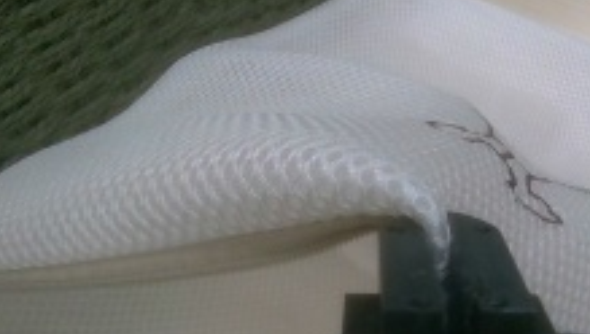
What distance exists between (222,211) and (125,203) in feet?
0.07

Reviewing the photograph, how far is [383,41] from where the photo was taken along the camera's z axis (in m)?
0.38

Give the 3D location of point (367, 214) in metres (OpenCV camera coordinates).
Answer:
(0.013, 0.009, 0.105)

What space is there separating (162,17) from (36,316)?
14.9 centimetres

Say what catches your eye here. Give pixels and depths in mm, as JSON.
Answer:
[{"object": "basket", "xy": [144, 20], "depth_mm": 294}]

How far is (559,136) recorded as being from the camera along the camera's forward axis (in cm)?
32.9

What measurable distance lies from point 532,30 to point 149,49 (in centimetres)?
24.5

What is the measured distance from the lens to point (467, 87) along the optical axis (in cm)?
35.8

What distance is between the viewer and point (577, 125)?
333 millimetres

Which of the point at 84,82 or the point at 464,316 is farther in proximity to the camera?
the point at 84,82

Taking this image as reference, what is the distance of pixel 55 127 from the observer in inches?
11.08

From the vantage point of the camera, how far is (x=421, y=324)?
74 mm

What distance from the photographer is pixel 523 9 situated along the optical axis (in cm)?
41.1

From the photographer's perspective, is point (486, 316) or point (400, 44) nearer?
point (486, 316)

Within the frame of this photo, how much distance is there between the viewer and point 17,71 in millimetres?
257

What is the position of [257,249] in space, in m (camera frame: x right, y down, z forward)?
(-0.007, 0.017, 0.123)

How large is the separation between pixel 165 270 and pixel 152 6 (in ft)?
0.63

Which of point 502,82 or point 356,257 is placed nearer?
point 356,257
